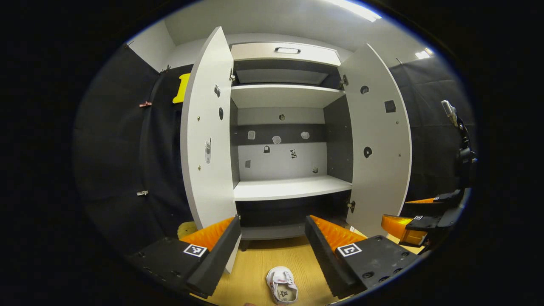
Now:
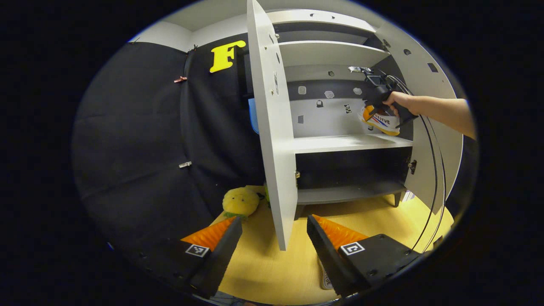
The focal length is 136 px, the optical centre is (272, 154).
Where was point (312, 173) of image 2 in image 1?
[257, 212]
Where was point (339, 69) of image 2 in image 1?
[291, 111]
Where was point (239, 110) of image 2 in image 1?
hidden
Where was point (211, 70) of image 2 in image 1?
[173, 100]
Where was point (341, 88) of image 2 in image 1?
[289, 132]
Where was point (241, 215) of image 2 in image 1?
hidden
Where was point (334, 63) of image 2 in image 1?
[286, 105]
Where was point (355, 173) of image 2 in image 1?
[298, 212]
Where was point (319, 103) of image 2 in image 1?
[266, 148]
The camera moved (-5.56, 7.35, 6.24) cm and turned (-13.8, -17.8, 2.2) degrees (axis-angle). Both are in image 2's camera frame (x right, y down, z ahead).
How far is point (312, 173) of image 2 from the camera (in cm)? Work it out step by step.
In image 1: (257, 212)
Lens distortion: too large to triangulate
Estimated depth ≈ 63.2 cm
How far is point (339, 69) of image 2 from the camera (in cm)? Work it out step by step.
In image 1: (291, 111)
Lens distortion: too large to triangulate
Estimated depth ≈ 50.2 cm
